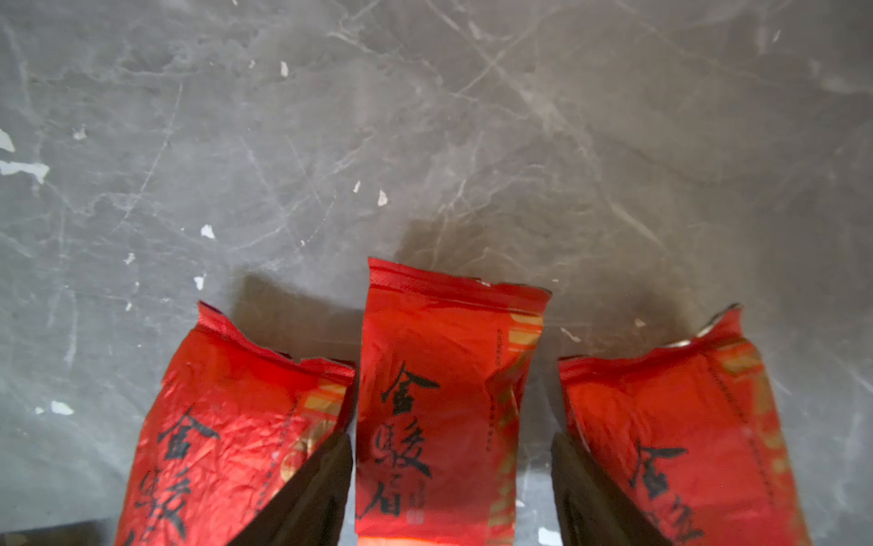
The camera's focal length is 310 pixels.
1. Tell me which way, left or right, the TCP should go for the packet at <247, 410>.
Left.
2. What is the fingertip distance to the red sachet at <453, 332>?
0.034 metres.
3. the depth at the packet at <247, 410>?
0.093 metres.
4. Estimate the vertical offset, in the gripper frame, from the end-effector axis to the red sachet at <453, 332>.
0.031 metres up.
